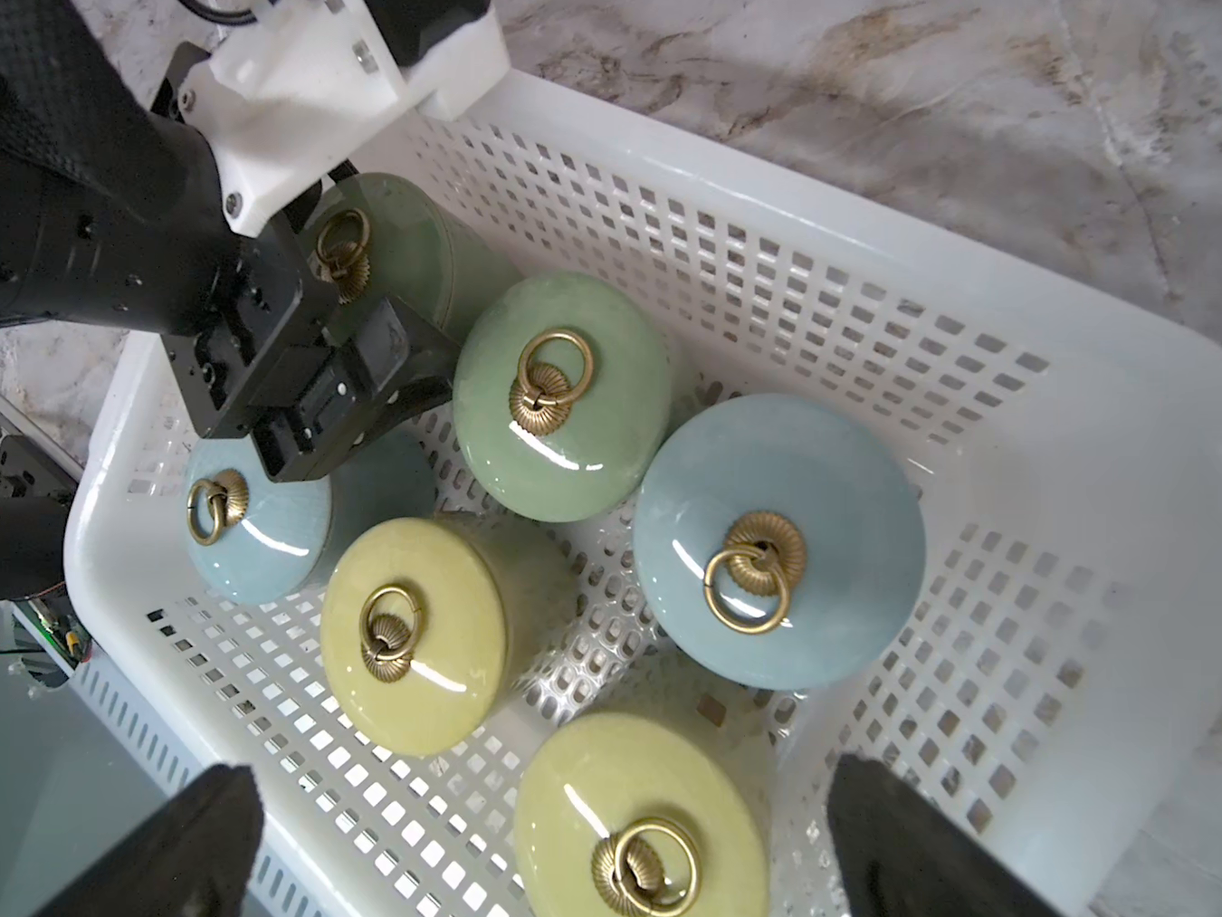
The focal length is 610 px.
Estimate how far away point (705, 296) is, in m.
0.235
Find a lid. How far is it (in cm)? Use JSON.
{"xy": [417, 243], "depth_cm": 22.3}
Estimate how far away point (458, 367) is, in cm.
21.9
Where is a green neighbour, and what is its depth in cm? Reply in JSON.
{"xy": [560, 395], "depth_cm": 19.3}
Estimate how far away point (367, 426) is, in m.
0.209
